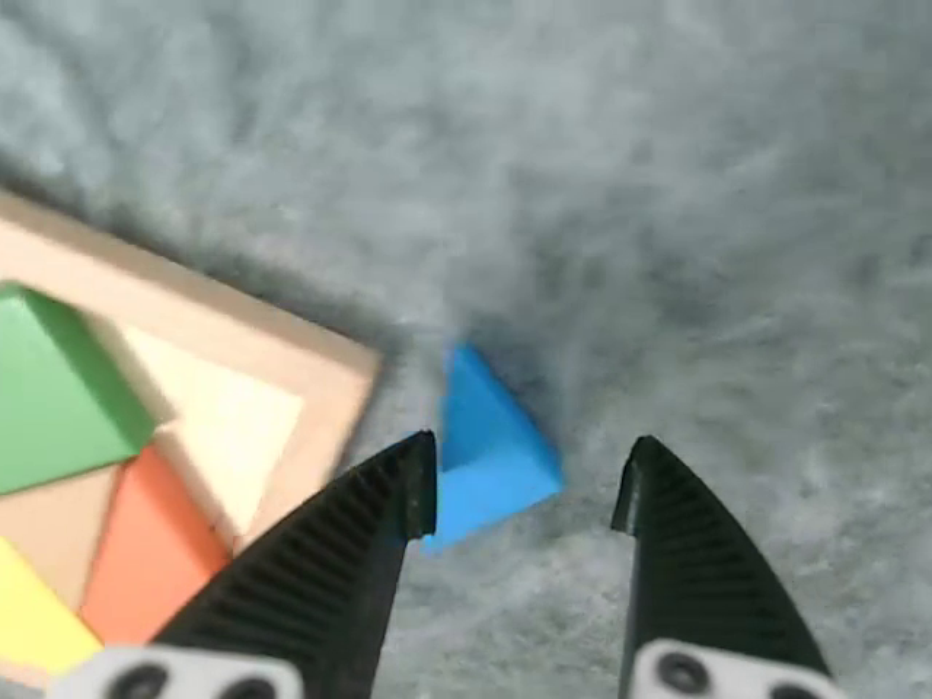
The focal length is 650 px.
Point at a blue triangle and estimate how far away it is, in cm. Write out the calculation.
Location: (500, 466)
Edge pixels: (442, 446), (560, 462)
Apparent size = sqrt((560 - 442)^2 + (462 - 446)^2) = 119 px
Actual size: about 2.3 cm
Distance = focal length * actual size / apparent size = 650 * 2.3 / 119 = 12.6 cm
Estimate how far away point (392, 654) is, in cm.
16.1
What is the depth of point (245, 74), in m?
0.099
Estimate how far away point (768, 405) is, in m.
0.123
